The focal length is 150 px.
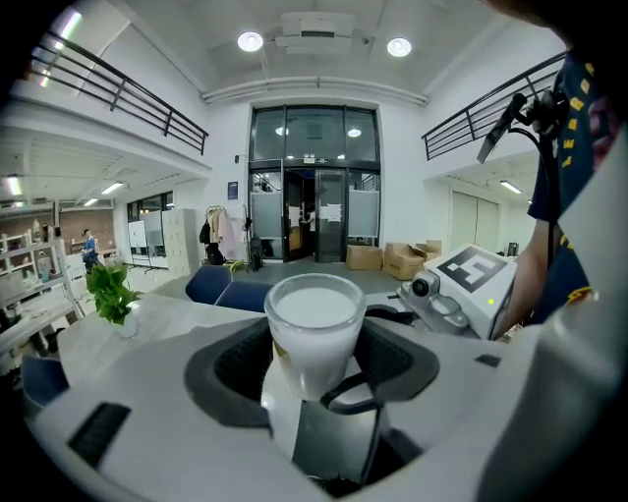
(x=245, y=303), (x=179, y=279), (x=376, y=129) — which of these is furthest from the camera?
(x=376, y=129)

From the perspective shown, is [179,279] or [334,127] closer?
[179,279]

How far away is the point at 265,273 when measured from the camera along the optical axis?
3.212 metres

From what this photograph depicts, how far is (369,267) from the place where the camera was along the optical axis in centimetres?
342.4

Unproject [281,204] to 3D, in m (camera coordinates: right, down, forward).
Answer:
(-0.831, -1.182, 3.632)

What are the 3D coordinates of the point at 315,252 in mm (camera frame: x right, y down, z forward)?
(52, 52, 3918)

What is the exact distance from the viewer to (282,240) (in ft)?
12.490

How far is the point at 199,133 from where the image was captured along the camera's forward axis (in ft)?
8.555

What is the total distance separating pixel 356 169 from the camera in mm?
3500

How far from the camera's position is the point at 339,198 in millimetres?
3680

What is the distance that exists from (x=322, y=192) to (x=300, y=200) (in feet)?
2.062

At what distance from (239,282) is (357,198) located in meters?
3.661

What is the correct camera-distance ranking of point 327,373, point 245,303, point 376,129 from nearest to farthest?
point 327,373 < point 245,303 < point 376,129

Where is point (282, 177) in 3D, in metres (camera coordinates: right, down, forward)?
(-0.803, -1.877, 3.477)

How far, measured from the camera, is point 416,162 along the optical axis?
3159 millimetres

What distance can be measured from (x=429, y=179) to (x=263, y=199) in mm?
4521

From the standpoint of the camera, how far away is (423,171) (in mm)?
3206

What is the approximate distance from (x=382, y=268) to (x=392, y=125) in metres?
3.874

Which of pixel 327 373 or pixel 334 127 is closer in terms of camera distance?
pixel 327 373

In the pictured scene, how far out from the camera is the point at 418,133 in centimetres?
294.8

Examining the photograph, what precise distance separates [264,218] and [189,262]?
7.535 feet

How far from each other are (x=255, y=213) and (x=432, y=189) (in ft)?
16.305

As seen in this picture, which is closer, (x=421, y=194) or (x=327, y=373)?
(x=327, y=373)
